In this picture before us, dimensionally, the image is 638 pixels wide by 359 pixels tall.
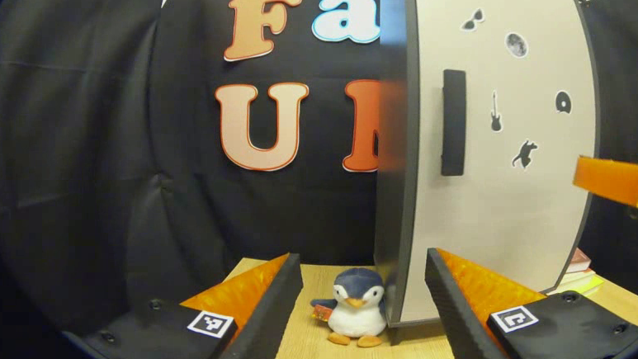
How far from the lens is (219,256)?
3.360ft

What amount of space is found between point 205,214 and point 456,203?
0.898 metres

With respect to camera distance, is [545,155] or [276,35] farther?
[276,35]

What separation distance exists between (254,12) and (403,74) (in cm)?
75.1

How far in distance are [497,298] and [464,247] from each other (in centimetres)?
31.4

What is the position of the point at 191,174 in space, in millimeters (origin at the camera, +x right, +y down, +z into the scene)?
(-477, -3, 913)

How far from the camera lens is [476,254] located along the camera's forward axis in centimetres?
35.8

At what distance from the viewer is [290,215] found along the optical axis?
35.30 inches

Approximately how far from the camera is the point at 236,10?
0.761m

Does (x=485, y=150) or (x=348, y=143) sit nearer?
(x=485, y=150)

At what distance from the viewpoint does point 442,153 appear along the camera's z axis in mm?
296

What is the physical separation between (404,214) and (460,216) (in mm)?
83

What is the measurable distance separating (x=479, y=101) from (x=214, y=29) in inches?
36.67

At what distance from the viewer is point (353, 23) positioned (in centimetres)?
74.0

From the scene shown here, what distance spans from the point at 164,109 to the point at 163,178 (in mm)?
278

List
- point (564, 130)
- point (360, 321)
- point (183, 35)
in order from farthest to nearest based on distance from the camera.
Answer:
1. point (183, 35)
2. point (360, 321)
3. point (564, 130)

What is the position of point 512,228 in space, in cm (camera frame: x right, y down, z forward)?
(30.3, 10.5, 34.2)

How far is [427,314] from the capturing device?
403mm

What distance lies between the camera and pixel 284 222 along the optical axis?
908 mm

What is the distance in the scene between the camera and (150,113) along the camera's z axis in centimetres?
79.1

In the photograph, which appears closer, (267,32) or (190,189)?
(267,32)

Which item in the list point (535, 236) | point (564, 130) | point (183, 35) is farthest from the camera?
point (183, 35)

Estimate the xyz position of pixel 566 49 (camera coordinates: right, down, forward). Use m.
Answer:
(0.415, -0.234, 0.247)
